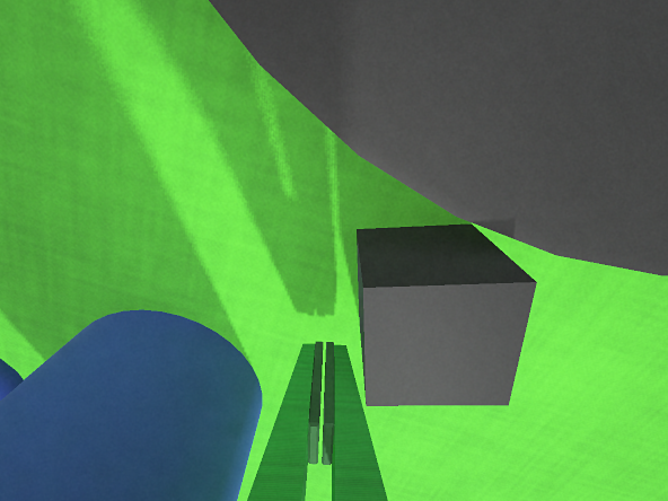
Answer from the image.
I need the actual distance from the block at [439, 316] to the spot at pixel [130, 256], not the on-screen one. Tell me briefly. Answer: Around 9 cm.
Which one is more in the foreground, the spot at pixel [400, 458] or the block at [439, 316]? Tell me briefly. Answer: Closer: the block at [439, 316]
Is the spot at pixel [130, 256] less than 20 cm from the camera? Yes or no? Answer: Yes.
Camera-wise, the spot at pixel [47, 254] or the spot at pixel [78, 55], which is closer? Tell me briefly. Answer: The spot at pixel [78, 55], it seems.
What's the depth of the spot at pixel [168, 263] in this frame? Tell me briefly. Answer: 9 cm from the camera.
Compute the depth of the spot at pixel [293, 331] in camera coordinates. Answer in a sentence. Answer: That's 10 cm.
